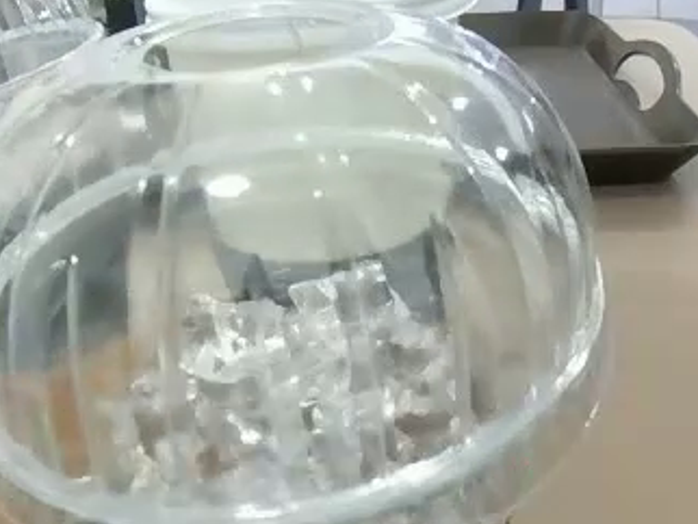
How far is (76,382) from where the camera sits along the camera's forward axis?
87 mm

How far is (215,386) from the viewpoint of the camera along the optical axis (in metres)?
0.09

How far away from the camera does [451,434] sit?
87 millimetres

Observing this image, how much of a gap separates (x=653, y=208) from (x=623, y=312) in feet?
0.32

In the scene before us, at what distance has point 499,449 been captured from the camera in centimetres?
8.8

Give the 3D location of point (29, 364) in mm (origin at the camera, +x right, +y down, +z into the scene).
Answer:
(-38, 12, 88)

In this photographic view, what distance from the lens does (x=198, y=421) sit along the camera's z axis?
3.34 inches

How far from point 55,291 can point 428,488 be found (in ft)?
0.16

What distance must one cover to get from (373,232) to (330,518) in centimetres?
3.2

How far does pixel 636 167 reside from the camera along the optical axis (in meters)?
0.41

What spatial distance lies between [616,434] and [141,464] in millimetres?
221

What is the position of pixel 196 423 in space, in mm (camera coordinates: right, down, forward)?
(-17, 18, 85)

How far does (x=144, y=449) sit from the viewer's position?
0.09m

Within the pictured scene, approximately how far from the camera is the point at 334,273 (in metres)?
0.09

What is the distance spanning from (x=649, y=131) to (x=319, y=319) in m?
0.44

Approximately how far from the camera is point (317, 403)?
8.5 cm

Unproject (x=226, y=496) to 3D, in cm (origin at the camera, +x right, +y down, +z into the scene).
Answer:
(-1.4, 2.6, 8.4)

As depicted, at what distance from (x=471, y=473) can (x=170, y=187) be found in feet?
0.15
